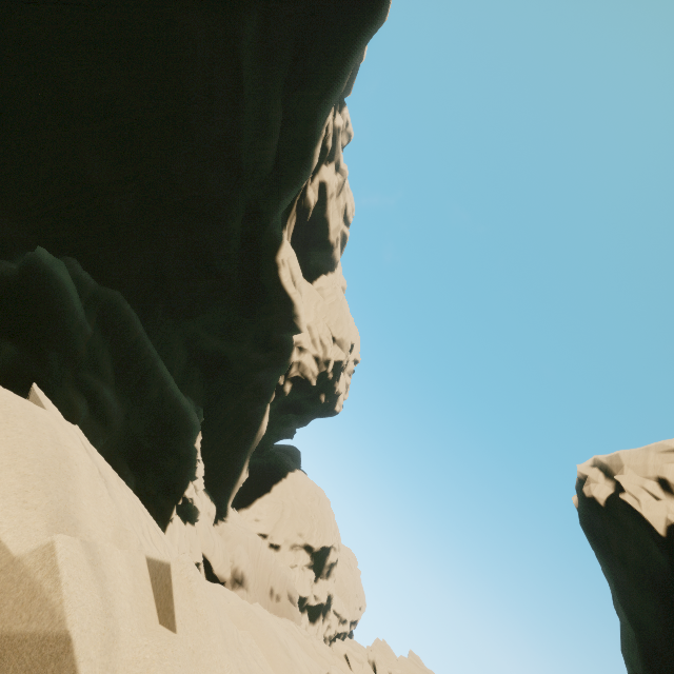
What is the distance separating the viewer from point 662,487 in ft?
52.0

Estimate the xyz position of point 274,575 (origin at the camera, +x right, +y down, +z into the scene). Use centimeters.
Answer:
(-554, 2109, 2980)

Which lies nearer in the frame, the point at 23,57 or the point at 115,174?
the point at 23,57

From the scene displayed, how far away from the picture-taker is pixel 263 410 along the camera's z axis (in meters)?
33.8

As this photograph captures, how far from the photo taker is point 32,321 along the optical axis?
1011 cm

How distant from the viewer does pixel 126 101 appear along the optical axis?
1356cm

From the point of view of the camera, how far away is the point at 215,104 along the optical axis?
1593 centimetres

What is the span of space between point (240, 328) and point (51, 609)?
26.1 metres

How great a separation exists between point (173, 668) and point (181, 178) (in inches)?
781

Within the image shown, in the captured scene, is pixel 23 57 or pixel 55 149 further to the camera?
pixel 55 149

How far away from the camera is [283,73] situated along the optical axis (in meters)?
15.7

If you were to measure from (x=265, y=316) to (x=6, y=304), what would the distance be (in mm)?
18571

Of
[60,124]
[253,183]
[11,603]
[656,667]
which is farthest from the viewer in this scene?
[253,183]

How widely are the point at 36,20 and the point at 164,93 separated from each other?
4.27m

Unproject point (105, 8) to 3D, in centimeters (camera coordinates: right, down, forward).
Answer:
(-800, -1135, 1166)

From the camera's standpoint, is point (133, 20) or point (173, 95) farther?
point (173, 95)

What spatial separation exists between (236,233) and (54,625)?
20.7 m

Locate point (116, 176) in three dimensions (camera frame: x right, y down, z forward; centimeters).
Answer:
(-925, -673, 1412)

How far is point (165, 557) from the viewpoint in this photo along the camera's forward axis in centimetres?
216

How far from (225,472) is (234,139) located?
2720 cm

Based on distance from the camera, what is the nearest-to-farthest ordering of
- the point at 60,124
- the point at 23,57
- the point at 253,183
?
the point at 23,57 < the point at 60,124 < the point at 253,183

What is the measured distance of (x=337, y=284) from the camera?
56.2 meters

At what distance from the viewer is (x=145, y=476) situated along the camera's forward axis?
16.3m
